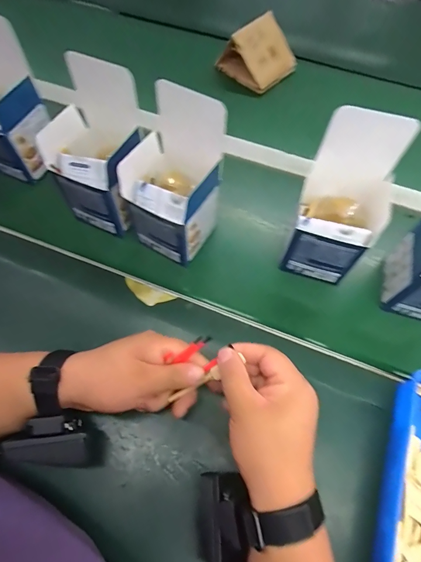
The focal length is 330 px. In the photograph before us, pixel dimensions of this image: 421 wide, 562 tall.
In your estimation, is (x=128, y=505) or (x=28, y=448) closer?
(x=28, y=448)

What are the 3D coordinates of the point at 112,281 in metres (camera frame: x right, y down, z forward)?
(-0.126, 0.001, 0.430)

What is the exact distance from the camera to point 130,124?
440mm

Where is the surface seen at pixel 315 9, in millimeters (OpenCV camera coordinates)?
(275, -709, 873)

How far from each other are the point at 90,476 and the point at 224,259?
0.30 meters

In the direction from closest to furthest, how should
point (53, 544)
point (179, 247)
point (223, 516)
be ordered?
point (53, 544)
point (223, 516)
point (179, 247)

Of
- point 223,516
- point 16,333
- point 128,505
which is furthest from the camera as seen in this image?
point 16,333

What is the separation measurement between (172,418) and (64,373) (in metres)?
0.13

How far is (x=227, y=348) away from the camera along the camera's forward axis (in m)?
0.31

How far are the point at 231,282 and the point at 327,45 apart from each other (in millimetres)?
728

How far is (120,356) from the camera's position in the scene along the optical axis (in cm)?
30.9

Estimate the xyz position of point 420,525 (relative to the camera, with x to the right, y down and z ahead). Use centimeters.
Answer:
(19.1, 22.3, 30.3)

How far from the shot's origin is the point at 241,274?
473 mm

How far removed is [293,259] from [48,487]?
1.166 feet

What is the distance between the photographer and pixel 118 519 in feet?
1.03

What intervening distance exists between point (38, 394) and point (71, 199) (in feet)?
0.80

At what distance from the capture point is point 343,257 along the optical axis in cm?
38.3

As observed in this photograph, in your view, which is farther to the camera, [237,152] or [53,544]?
[237,152]

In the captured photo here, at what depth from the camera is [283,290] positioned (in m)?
0.47

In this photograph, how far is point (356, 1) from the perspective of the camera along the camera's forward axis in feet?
2.92

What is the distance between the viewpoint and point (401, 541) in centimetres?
29.5

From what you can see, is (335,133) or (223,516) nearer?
(223,516)

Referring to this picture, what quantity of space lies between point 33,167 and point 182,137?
22.3 cm
